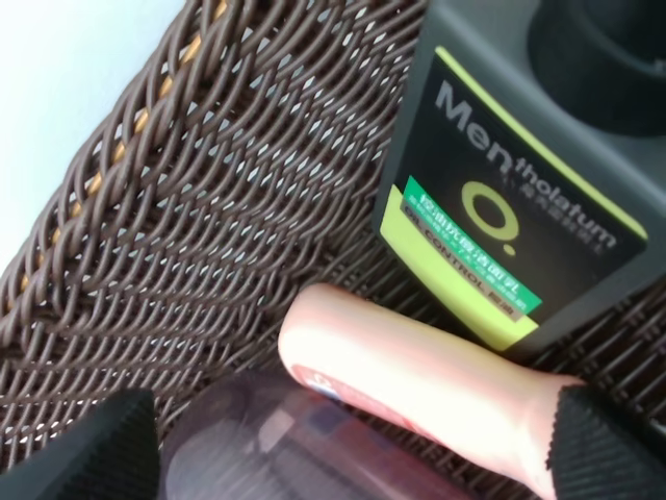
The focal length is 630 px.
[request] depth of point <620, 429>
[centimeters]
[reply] 9.2cm
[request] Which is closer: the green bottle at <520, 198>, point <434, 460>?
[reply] the green bottle at <520, 198>
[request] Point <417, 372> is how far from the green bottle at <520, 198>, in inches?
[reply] 2.9in
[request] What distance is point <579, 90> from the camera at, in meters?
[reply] 0.098m
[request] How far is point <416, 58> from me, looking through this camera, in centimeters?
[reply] 12.2cm
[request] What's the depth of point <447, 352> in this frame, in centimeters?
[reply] 18.1cm
